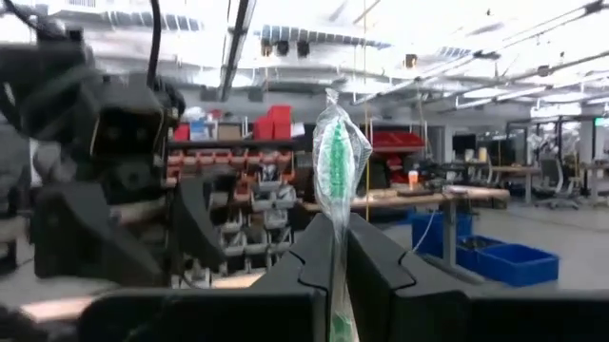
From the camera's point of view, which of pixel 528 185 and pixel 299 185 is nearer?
pixel 299 185

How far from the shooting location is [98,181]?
20.4cm

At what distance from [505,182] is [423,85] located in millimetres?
2076

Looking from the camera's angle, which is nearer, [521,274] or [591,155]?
[521,274]

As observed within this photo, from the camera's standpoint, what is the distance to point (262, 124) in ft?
7.15

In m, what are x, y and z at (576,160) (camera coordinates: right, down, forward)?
(4.278, -0.192, 4.815)

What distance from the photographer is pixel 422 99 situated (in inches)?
199.06

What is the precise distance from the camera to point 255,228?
2106mm

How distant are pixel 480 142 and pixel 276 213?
4161 mm

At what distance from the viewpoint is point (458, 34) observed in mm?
4225

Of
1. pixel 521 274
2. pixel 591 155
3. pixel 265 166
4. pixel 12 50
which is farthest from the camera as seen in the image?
pixel 591 155

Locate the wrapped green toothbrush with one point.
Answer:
(340, 238)

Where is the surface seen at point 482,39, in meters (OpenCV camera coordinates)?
(2.507, -1.882, 4.312)

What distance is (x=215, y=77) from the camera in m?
4.53

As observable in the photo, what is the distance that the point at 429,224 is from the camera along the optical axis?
306.1 centimetres

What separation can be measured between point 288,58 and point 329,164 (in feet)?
15.15

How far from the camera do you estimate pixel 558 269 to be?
2477 millimetres

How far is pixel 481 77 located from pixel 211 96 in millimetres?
4273
